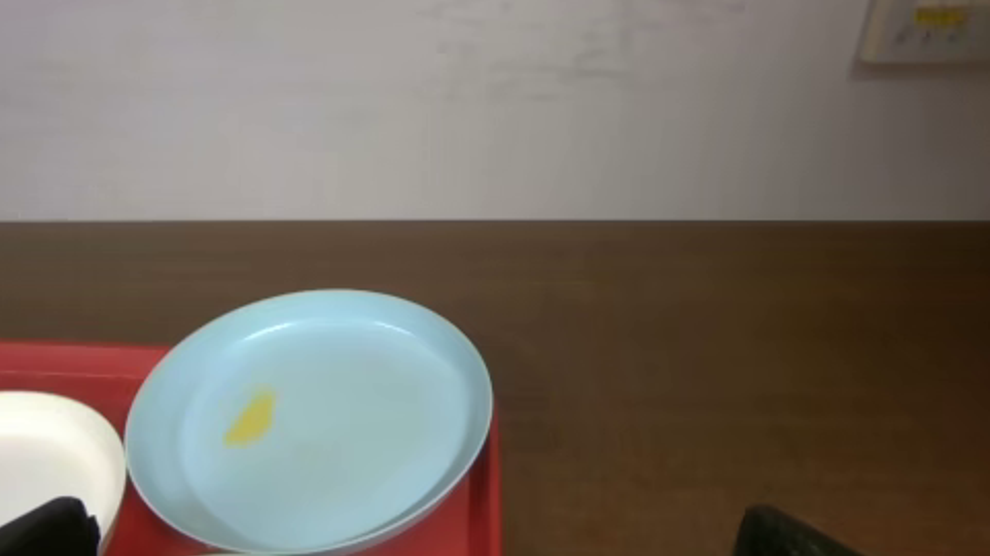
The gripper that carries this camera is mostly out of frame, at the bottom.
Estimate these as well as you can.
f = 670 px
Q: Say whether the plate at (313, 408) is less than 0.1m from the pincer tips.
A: no
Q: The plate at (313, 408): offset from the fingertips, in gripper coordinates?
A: left 0.055m, down 0.143m and forward 0.238m
